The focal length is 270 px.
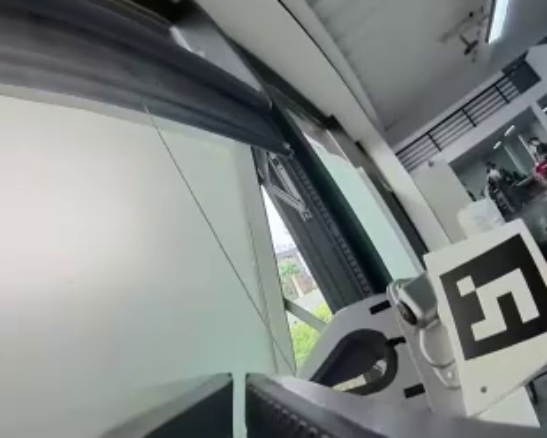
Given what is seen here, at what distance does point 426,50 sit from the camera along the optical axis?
2.563 m

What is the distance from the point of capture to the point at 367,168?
7.481 ft

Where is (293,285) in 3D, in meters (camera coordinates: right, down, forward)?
(0.054, 0.169, 0.668)

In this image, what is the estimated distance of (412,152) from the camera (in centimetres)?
428.5

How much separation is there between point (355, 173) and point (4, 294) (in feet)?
6.831

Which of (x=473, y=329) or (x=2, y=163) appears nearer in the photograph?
(x=473, y=329)

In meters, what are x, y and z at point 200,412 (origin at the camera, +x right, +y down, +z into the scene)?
(-0.024, 0.065, 0.074)

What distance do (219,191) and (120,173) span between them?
24.9 centimetres

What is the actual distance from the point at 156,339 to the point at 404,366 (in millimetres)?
379

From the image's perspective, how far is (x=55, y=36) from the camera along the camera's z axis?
0.242m

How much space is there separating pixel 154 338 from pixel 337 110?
244.9 centimetres

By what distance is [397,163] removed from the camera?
3.016m

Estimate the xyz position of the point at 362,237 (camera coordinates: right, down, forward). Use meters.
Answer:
(0.202, 0.040, 0.595)

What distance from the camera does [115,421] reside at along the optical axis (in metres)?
0.283

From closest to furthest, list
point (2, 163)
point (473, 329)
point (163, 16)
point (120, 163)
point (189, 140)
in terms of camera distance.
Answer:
1. point (473, 329)
2. point (2, 163)
3. point (120, 163)
4. point (189, 140)
5. point (163, 16)

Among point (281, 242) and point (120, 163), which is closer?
point (120, 163)

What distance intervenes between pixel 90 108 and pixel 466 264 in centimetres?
51.8

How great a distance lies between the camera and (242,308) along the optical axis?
593 mm

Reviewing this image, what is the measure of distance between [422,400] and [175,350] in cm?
40.2

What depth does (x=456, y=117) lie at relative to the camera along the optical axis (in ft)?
13.652

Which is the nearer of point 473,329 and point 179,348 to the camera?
point 473,329

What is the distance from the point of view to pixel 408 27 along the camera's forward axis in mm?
2138

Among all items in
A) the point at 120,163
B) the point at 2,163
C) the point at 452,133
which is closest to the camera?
the point at 2,163
